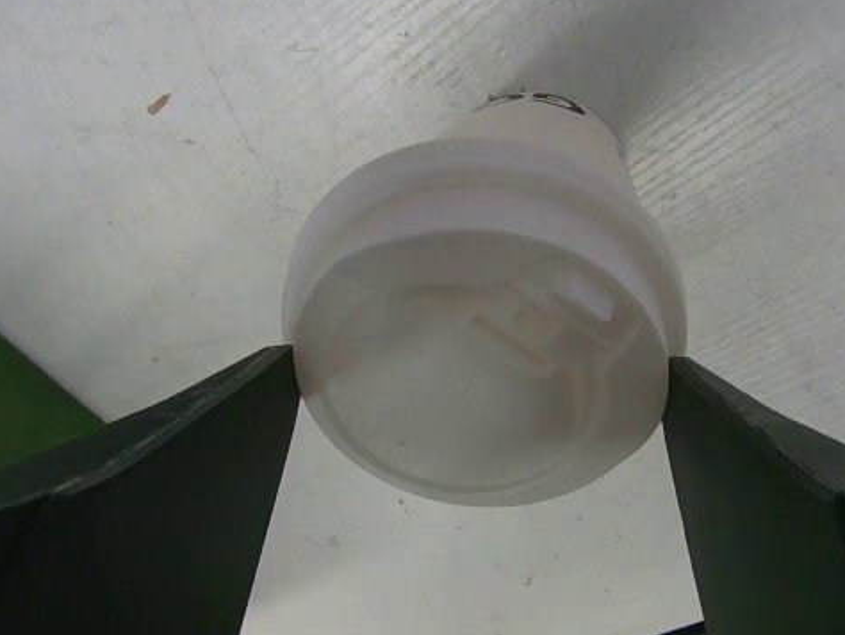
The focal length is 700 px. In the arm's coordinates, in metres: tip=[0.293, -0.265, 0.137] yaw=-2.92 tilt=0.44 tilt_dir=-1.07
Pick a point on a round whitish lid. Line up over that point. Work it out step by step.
Round whitish lid: pixel (482, 305)
Spot straight below the gripper: (477, 367)
Offset right in the image ≈ 0.002 m
Offset up in the image ≈ 0.018 m
Image right, in the arm's axes = (cos(yaw), sin(yaw)) = (cos(-2.92), sin(-2.92)) = (-0.976, -0.220)
Image up, in the arm's axes = (-sin(yaw), cos(yaw)) = (0.220, -0.976)
Move = offset right · image right + offset up · image up = 0.002 · (-0.976, -0.220) + 0.018 · (0.220, -0.976) = (0.002, -0.018) m
New position = tip + move = (0.293, -0.265) + (0.002, -0.018) = (0.295, -0.283) m
Distance to move = √(0.002² + (-0.018)²) = 0.018 m
Lined up before the move (within 0.02 m)? 0.018 < 0.02, so yes
